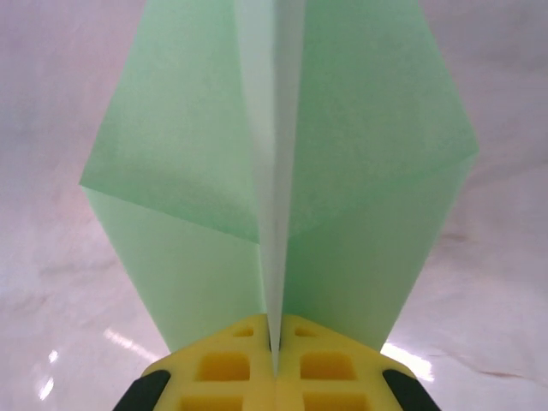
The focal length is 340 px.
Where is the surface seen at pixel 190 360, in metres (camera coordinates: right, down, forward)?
(-0.016, 0.031, 0.067)

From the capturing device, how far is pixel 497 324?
12.4 centimetres

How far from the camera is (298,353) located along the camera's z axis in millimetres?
69

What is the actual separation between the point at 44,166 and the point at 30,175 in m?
0.015

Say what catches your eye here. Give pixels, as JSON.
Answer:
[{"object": "light green paper plane", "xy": [342, 145]}]

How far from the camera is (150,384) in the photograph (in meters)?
0.058

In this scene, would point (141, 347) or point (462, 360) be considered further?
point (141, 347)

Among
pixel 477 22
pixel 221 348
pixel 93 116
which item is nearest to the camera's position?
pixel 221 348

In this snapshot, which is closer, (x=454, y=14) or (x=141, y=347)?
(x=454, y=14)

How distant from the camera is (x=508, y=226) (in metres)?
0.118

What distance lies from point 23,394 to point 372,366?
278 millimetres

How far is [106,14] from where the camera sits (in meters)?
0.164

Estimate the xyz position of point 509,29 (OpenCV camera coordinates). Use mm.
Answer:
(79, -58, 110)

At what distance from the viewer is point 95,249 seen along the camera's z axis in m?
0.190

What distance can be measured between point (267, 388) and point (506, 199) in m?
0.108

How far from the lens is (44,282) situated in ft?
0.690

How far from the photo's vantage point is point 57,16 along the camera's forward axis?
0.573ft

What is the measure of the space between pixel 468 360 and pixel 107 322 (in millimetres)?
185
